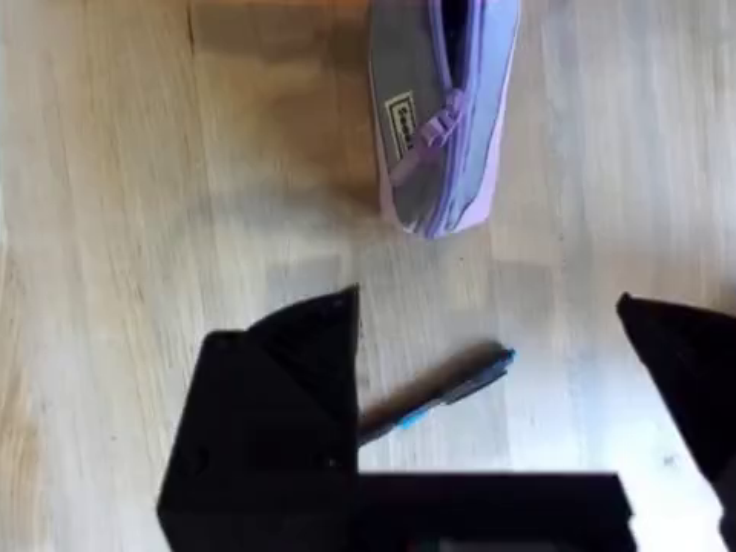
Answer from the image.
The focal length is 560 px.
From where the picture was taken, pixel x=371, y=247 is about 378 mm away.
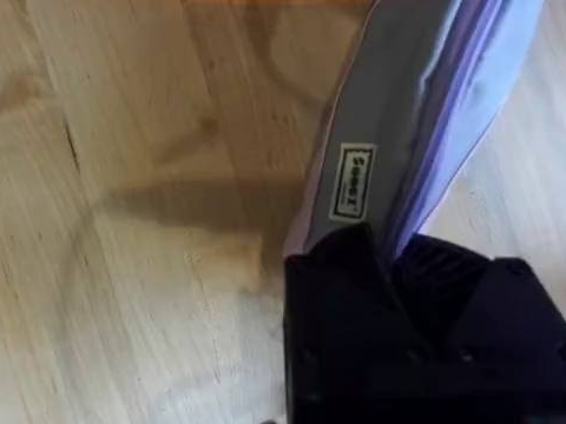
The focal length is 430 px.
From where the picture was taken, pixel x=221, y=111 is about 270 mm away.
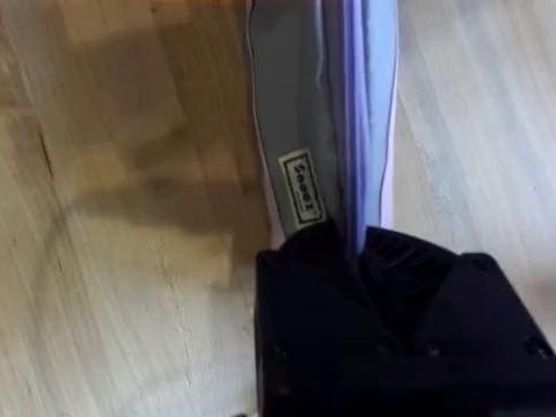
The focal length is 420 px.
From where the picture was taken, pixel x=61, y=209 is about 258 mm away.
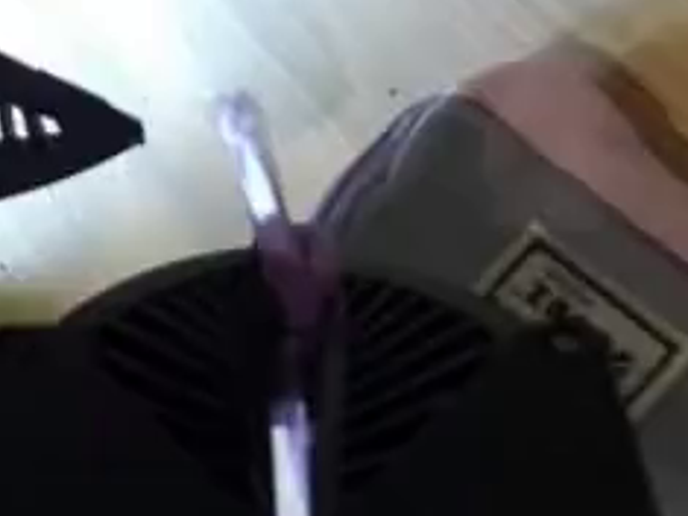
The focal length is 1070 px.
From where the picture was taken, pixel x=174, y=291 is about 162 mm away.
